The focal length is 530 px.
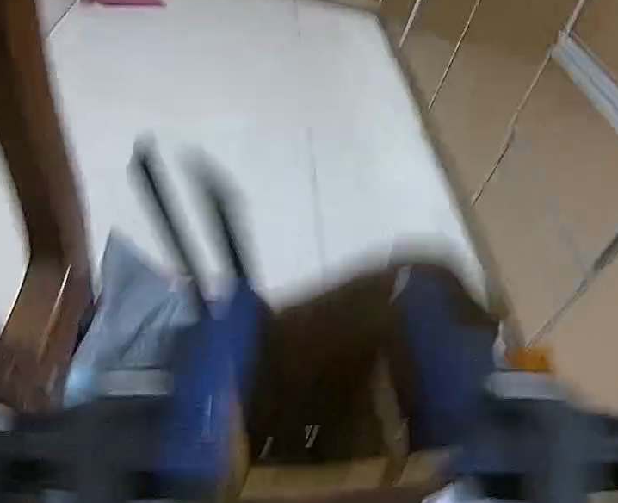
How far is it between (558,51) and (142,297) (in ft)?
2.98

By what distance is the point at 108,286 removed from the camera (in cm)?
37.1

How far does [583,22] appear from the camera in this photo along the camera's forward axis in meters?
0.84

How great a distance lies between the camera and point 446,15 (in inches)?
55.72

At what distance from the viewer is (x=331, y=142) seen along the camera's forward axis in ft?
4.47

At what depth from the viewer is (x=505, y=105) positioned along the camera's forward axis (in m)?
1.10

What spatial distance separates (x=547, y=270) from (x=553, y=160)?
208mm

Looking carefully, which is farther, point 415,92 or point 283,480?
point 415,92

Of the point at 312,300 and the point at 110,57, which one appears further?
the point at 110,57

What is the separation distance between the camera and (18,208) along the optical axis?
25.8 cm

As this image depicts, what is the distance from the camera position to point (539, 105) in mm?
967

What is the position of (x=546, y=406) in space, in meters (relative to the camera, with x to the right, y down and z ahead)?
(0.037, 0.026, 0.077)

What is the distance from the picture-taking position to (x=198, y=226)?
41.06 inches

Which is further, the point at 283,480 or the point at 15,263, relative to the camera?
the point at 15,263

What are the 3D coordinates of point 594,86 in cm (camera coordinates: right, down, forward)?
(50.5, -27.2, 80.4)

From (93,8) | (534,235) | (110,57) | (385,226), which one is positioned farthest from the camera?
(93,8)

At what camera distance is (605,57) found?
2.578ft

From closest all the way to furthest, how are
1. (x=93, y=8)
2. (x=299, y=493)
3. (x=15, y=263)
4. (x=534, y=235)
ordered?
1. (x=299, y=493)
2. (x=15, y=263)
3. (x=534, y=235)
4. (x=93, y=8)

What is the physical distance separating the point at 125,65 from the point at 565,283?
122.0 centimetres

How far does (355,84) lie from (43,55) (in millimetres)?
1482

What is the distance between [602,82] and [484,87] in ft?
1.44

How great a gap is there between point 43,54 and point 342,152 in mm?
1154

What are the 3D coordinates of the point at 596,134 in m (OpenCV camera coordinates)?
(0.497, -0.183, 0.801)
